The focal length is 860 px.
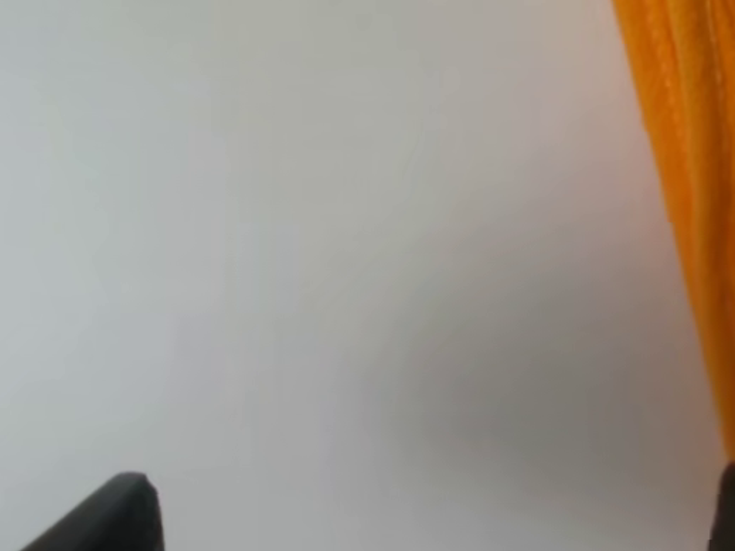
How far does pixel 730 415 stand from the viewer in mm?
156

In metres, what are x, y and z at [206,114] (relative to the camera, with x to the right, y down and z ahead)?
(-0.029, -0.029, 0.159)

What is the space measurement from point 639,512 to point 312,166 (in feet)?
0.299

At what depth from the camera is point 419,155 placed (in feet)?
0.512

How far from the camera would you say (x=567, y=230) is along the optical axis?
15.6 cm

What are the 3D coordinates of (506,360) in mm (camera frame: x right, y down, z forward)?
(26, 16, 161)

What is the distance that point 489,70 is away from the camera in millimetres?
152

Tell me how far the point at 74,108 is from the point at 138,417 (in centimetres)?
6.0

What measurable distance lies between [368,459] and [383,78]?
73mm

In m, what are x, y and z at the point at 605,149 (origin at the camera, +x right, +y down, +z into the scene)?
(0.043, -0.023, 0.153)

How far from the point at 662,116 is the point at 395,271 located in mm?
54

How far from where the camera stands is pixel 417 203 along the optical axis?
0.158 metres

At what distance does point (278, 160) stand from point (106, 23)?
0.038 meters

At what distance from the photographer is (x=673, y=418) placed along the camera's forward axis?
160 millimetres

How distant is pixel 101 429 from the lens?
0.569ft

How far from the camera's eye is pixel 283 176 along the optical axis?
160mm

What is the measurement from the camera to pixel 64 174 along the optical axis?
164mm

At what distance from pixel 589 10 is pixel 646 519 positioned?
95 mm
